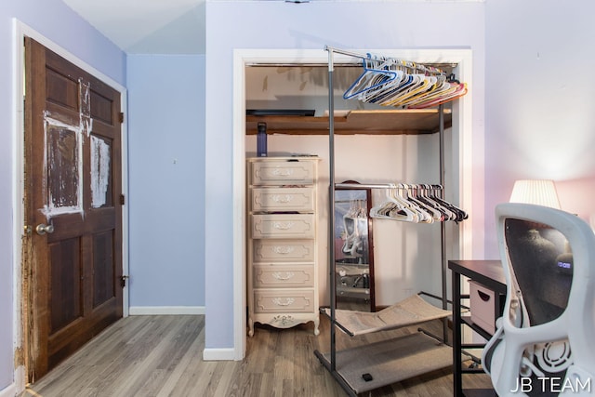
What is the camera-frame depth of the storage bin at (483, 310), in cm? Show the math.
Edges: (469, 280), (492, 334)
True size parallel to the image plane ≈ 26.4 cm
Size in pixels = √((492 - 469)² + (334 - 280)²) = 59 px
Focal length ≈ 300 px
Depth = focal length × true size / size in pixels = 300 × 26.4 / 59 = 134.2 cm
